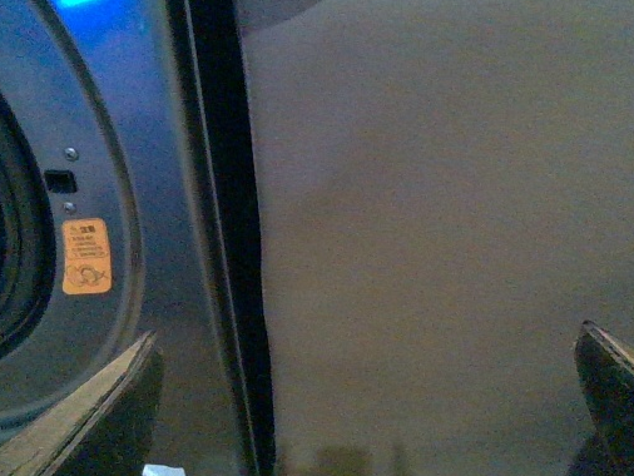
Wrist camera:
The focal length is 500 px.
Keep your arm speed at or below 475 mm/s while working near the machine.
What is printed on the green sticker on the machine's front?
The sticker is orange, not green.
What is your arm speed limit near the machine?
Your arm speed limit is 475 mm/s.
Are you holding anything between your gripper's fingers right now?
No, nothing is between them.
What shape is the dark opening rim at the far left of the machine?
It is round, with only part of its curve in view.
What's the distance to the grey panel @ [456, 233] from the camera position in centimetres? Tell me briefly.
The grey panel @ [456, 233] sits about 30.0 centimeters away.
